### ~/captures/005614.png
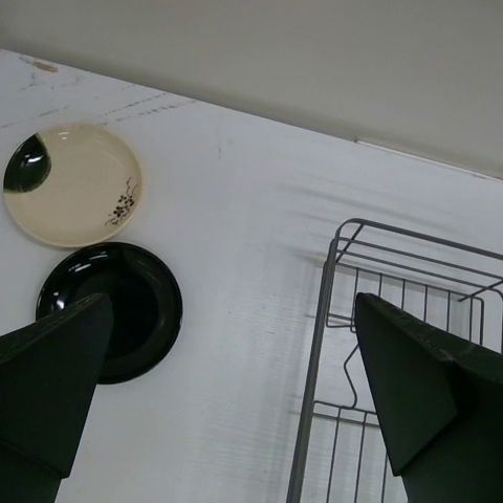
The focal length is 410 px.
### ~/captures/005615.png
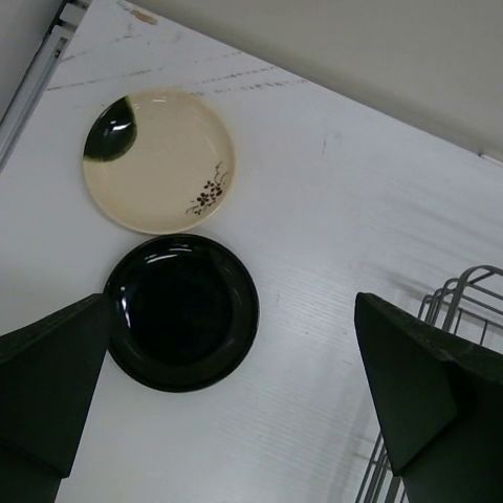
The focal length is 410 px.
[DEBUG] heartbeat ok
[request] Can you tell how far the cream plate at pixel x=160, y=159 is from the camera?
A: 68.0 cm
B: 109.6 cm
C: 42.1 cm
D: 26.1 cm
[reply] C
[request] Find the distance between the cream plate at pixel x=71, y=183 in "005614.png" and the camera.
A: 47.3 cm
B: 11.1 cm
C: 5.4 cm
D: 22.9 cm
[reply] A
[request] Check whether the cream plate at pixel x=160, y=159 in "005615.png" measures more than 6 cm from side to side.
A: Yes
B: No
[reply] A
